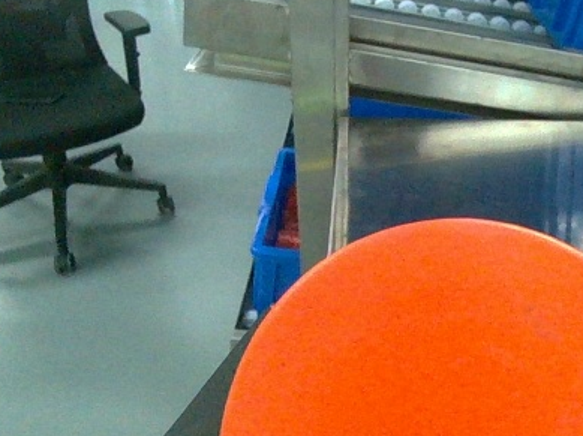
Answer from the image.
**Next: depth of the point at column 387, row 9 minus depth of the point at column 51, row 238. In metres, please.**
-1.069m

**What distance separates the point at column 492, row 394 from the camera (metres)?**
0.061m

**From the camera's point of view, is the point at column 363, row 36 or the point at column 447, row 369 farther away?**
the point at column 363, row 36

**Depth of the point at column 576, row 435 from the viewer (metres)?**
0.059m

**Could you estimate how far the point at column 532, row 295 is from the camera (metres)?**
0.063m

